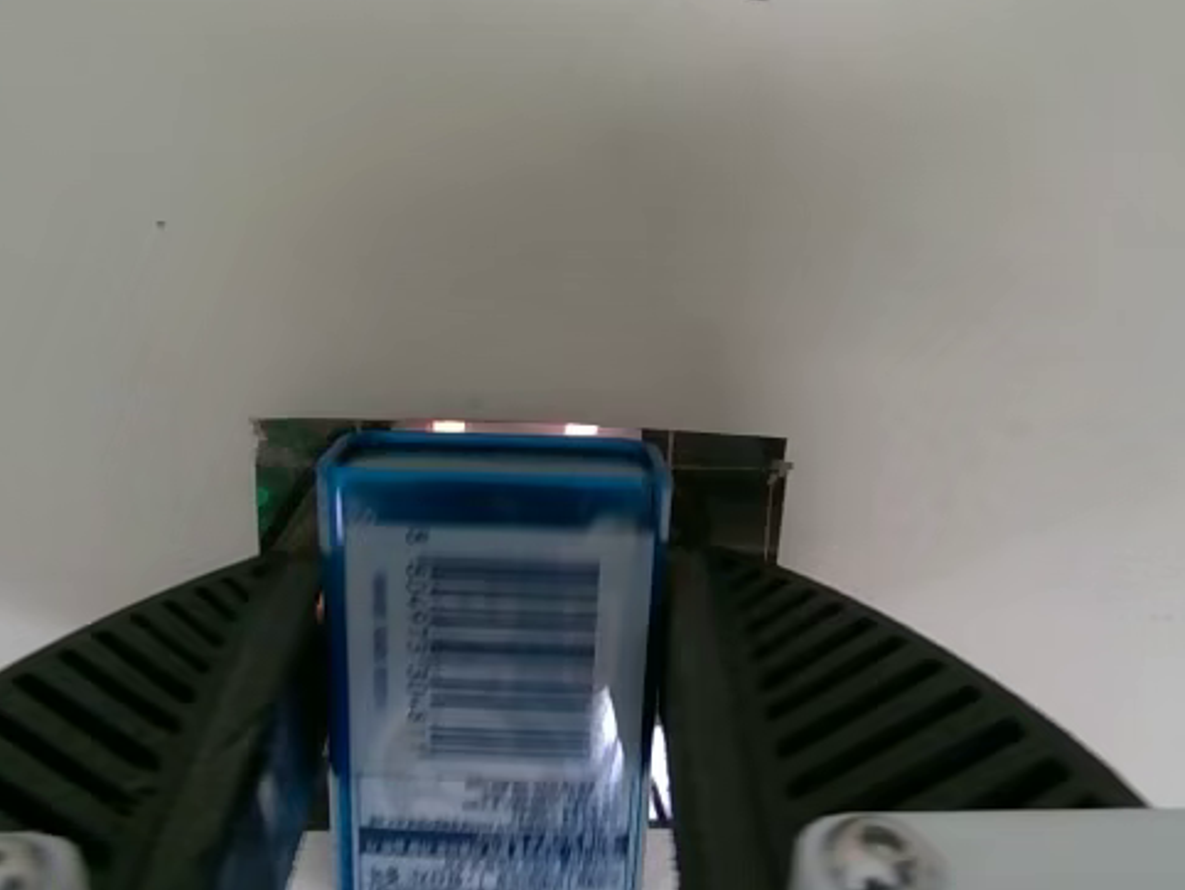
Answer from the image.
<question>0.9 centimetres of clearance, enough for the barcode?</question>
<answer>no</answer>
<question>Quick one: depth of the blue box? [cm] Round it. Leave out the unit.</question>
<answer>11</answer>
<question>distance from camera to the barcode? [cm] Round it. Leave out the unit.</question>
<answer>11</answer>
